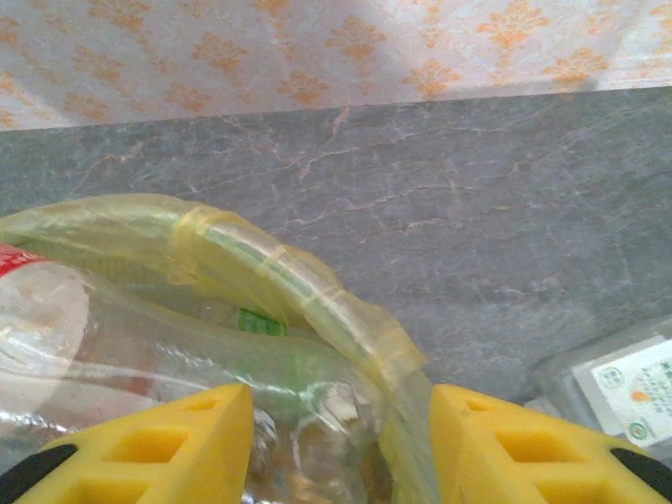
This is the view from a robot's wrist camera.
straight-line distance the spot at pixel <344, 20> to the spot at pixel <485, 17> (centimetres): 12.6
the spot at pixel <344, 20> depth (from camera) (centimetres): 37.4
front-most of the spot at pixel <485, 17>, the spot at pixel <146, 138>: spot at pixel <485, 17>
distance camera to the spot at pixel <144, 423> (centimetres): 7.1
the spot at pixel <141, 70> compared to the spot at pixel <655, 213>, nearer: spot at pixel <655, 213>
